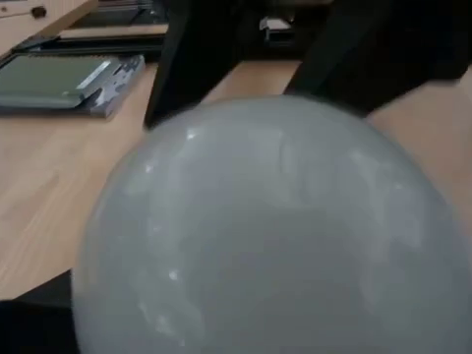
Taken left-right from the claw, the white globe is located 0.4 centimetres to the right.
